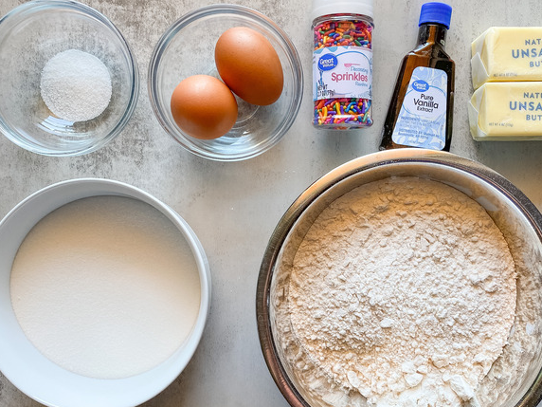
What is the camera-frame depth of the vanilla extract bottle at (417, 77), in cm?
51.3
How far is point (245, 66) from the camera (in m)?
0.49
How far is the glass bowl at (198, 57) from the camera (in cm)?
53.5
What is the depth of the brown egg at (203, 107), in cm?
48.9
